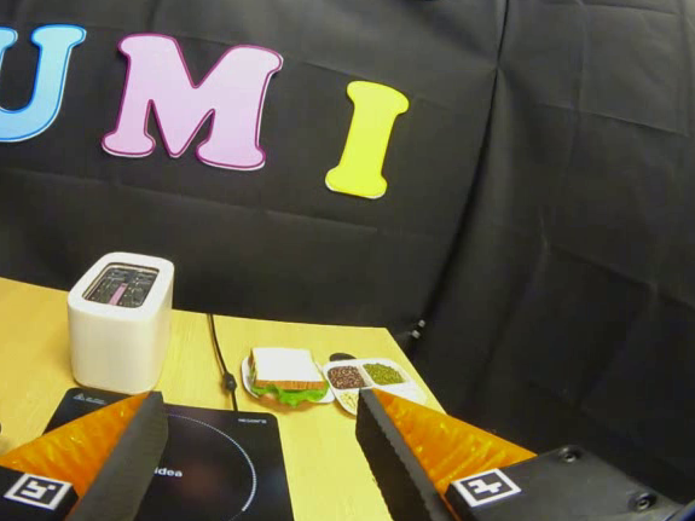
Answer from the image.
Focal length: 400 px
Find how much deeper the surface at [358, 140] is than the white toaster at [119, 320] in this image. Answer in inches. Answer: about 19.3 inches
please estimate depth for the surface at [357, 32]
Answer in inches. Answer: about 32.2 inches
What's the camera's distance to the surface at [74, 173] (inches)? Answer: about 27.2 inches
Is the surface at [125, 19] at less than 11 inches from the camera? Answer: no
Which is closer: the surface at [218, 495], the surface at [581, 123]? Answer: the surface at [218, 495]
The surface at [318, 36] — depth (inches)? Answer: about 31.1 inches
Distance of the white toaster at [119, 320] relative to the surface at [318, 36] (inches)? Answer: about 32.4 inches
